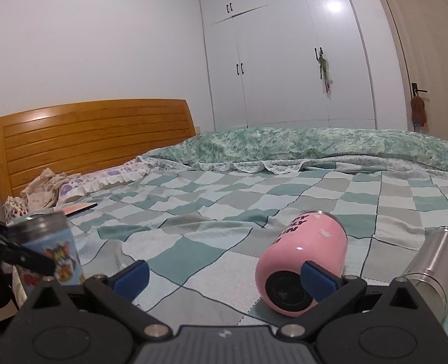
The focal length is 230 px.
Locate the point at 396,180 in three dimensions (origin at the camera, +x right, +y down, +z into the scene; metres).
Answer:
(0.564, -0.023, 0.609)

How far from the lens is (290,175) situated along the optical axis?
84.2cm

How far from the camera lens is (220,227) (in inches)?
17.26

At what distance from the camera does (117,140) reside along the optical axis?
1.610m

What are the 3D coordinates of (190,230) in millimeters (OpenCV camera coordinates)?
(-66, 93, 446)

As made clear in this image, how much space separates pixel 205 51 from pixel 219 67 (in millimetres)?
320

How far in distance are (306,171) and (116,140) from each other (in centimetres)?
137.2

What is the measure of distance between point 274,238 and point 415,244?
0.243 m

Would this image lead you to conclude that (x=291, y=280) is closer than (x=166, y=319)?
Yes

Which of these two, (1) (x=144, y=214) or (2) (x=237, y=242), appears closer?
(2) (x=237, y=242)

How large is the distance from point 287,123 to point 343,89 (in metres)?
0.649

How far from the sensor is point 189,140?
61.82 inches

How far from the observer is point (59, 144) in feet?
4.103

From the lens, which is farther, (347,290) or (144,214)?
(144,214)

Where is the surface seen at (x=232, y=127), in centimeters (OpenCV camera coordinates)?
(10.1, -60.8, 256.0)

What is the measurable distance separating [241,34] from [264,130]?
1623 mm

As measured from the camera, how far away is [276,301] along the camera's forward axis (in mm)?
193

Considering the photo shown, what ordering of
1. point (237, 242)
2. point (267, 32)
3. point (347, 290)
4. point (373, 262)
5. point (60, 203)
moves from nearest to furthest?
point (347, 290), point (373, 262), point (237, 242), point (60, 203), point (267, 32)

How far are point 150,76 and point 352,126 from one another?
1880mm

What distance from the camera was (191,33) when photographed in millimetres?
2337

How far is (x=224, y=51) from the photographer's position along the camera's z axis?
7.850 feet

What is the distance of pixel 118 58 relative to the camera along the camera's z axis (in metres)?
1.665

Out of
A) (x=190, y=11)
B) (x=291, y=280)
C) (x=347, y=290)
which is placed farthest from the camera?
(x=190, y=11)
